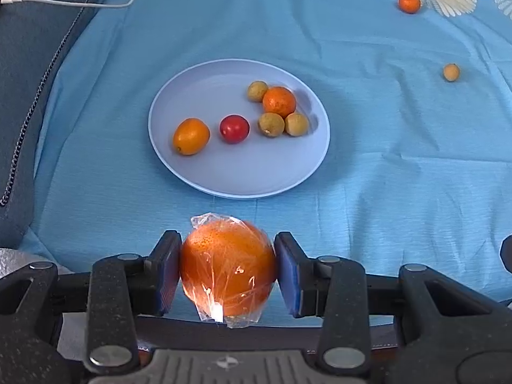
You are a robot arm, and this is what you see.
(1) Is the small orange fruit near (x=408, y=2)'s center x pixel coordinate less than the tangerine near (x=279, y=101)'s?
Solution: no
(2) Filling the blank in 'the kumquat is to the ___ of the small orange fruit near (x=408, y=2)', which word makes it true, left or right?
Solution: left
